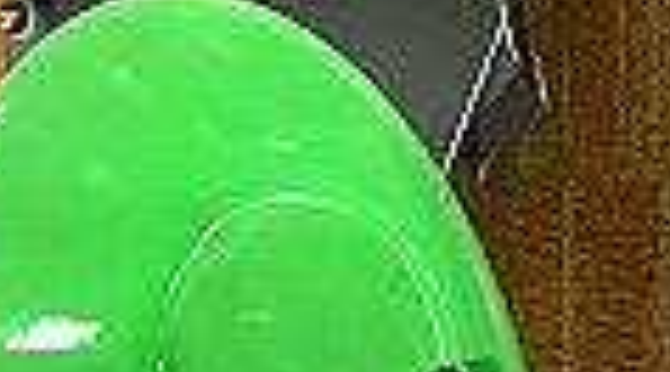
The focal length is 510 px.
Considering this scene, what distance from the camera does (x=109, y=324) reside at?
0.21 metres

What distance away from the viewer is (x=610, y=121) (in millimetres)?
649

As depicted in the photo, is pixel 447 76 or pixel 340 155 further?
pixel 447 76

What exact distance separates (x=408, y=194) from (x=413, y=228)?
0.01m

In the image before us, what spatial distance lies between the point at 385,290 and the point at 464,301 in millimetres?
44

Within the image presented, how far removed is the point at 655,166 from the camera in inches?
24.85

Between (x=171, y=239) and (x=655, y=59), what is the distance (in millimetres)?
658

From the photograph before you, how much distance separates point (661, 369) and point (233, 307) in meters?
0.70

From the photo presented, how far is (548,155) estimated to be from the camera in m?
0.69

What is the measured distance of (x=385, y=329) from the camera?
168 millimetres

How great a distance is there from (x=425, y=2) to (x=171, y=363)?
36.1cm

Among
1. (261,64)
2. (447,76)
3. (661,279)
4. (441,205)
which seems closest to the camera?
(441,205)

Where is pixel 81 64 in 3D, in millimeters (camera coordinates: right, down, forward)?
(-83, -41, 178)

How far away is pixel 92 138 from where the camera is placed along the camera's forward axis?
0.617ft

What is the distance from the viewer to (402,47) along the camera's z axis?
45.1 cm

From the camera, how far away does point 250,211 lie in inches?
7.72

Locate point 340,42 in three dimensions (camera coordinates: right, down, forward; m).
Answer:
(0.006, -0.136, 0.479)

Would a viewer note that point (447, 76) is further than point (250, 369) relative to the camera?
Yes

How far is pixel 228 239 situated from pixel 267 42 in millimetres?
82

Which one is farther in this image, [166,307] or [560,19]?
[560,19]

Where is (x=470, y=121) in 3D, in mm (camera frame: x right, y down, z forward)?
(118, -56, 431)

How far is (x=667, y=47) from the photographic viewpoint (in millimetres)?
610

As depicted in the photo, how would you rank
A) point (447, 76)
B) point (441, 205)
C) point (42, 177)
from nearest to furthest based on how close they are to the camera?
point (441, 205) → point (42, 177) → point (447, 76)
